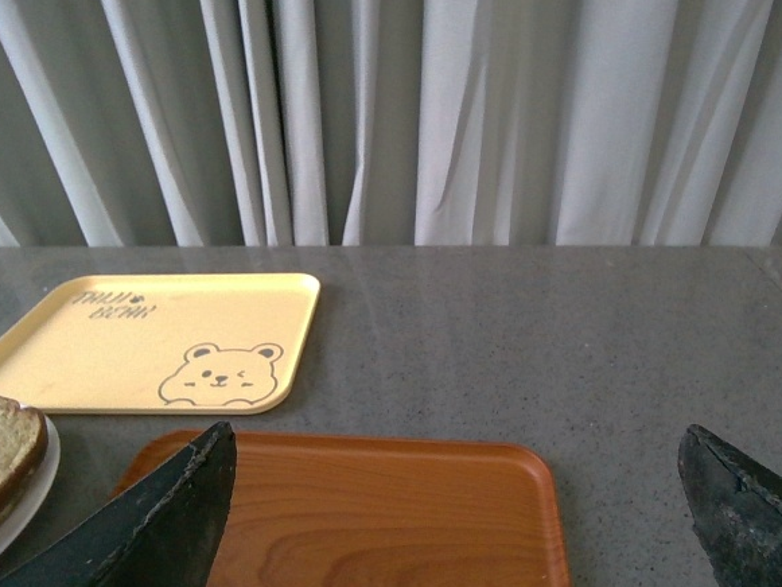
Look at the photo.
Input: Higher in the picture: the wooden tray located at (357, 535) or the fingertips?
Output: The fingertips
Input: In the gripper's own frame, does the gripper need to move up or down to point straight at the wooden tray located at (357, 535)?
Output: Down
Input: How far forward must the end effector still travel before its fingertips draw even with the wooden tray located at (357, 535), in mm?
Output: 156 mm
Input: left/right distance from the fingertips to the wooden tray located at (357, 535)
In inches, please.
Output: Left 2 in
